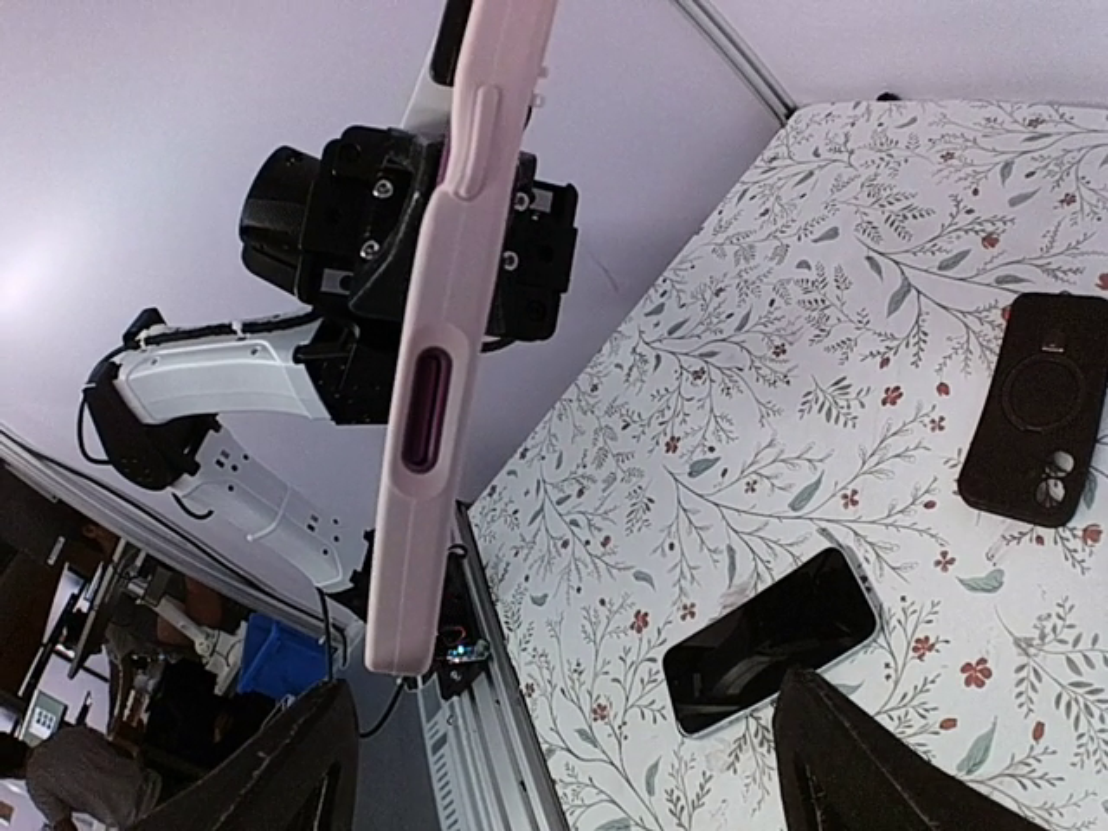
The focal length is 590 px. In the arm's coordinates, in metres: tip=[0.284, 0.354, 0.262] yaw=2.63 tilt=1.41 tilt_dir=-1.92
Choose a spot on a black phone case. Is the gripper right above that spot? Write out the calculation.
Black phone case: pixel (1025, 471)
Where the gripper would land: (937, 798)
Gap right in the image ≈ 0.115 m
Gap up in the image ≈ 0.131 m
Image right, in the arm's axes = (cos(yaw), sin(yaw)) = (cos(2.63), sin(2.63)) = (-0.872, 0.490)
Image up, in the arm's axes = (-sin(yaw), cos(yaw)) = (-0.490, -0.872)
Move = gap right × image right + gap up × image up = 0.115 × (-0.872, 0.490) + 0.131 × (-0.490, -0.872) = (-0.164, -0.058) m
Target = tip + move = (0.284, 0.354) + (-0.164, -0.058) = (0.120, 0.296) m
Length of the move = √((-0.164)² + (-0.058)²) = 0.174 m
Lined up (within 0.02 m)? 0.174 ≥ 0.02, so no
